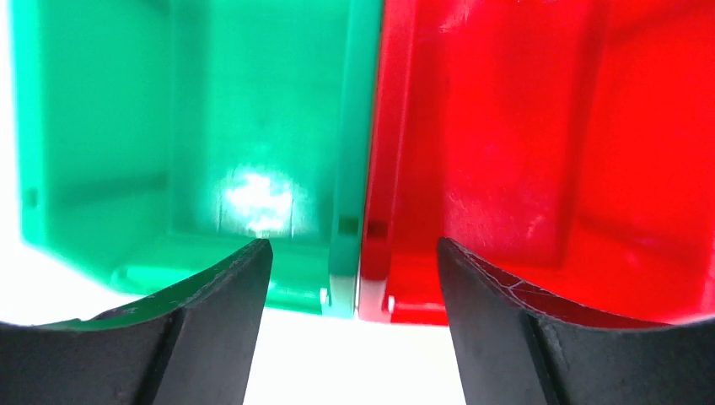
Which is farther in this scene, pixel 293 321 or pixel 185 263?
pixel 293 321

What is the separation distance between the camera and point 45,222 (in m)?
0.126

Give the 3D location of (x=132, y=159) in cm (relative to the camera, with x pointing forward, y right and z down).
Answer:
(16.6, -10.3, -2.1)

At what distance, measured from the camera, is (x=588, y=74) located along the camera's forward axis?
0.178 meters

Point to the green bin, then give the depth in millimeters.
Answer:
[169,126], 192 millimeters

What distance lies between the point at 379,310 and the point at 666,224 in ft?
0.373

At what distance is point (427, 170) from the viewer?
19.2 cm

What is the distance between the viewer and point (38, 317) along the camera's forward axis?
0.221 m

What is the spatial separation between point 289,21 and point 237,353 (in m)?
0.157

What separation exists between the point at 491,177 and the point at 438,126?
39 millimetres

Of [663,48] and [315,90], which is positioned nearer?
[663,48]

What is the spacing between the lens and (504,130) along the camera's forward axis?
187 mm

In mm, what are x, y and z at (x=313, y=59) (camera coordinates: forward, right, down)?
(186, -22, -74)

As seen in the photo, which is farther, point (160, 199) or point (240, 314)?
point (160, 199)

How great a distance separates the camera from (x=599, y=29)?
173mm

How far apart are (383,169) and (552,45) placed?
0.418 feet

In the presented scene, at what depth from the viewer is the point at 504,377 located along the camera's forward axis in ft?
0.271

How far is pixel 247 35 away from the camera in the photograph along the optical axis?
0.186 meters
